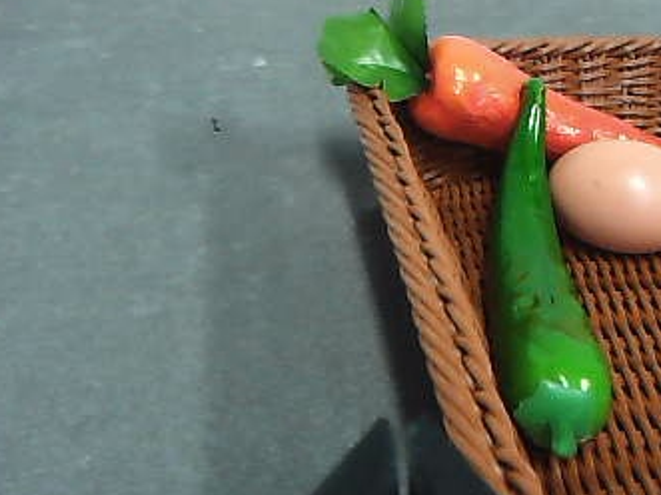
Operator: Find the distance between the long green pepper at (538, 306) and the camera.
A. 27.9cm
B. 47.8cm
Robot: A
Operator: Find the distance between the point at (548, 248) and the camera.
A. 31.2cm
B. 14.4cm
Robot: A
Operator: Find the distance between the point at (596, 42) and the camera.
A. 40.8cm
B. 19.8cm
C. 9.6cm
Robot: A
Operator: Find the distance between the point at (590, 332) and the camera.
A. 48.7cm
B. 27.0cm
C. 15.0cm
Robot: B
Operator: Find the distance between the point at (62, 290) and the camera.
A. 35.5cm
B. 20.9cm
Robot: A
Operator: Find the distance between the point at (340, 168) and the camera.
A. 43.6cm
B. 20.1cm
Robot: A
